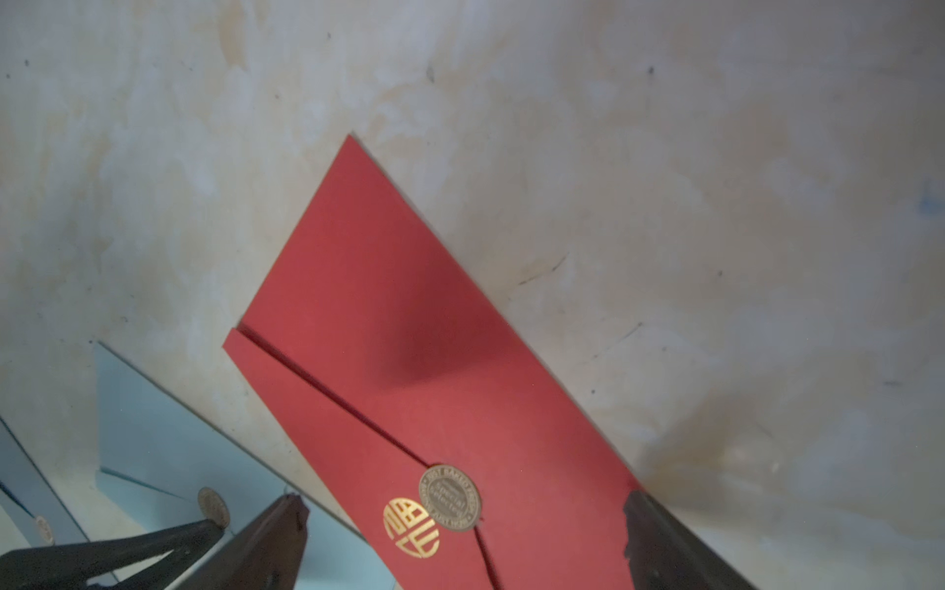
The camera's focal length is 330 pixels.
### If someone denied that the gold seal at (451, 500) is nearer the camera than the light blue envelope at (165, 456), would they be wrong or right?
wrong

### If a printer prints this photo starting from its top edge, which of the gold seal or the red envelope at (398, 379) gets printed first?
the red envelope

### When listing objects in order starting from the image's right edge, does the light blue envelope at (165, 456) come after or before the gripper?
after

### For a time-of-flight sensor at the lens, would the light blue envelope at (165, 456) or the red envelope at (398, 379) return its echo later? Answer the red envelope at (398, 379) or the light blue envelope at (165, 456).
the light blue envelope

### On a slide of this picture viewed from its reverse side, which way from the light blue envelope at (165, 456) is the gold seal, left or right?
left

